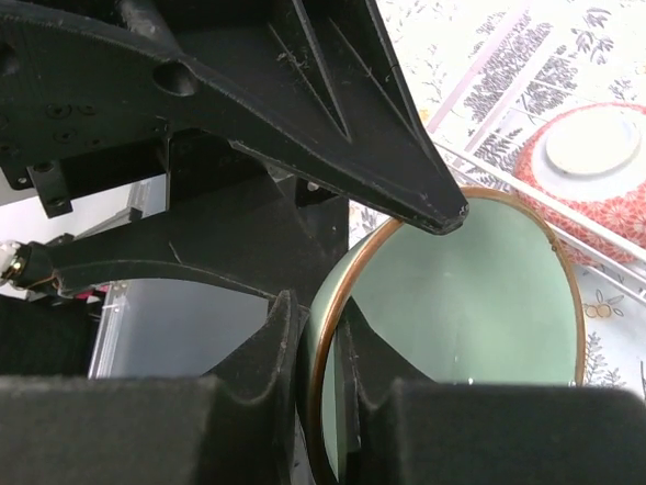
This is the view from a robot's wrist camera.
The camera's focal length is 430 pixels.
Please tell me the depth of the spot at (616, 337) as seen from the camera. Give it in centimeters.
About 30.3 centimeters
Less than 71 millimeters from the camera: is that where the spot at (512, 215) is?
No
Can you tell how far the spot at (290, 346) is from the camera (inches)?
About 3.8 inches
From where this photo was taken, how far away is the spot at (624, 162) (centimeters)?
About 24.2 centimeters
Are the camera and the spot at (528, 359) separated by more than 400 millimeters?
No
